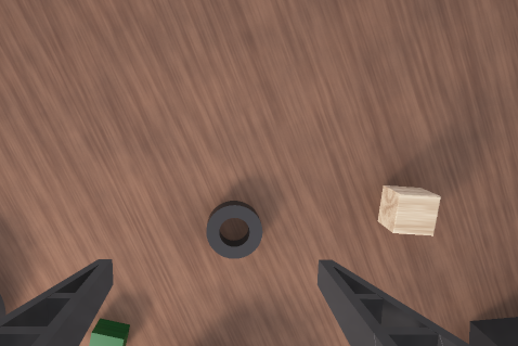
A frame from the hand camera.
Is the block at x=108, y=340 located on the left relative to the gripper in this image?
yes
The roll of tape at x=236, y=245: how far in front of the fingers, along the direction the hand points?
28 cm
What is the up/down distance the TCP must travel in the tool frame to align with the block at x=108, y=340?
down: 20 cm
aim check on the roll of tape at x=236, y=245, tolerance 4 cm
no
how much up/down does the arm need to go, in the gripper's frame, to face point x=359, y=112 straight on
up: 5 cm
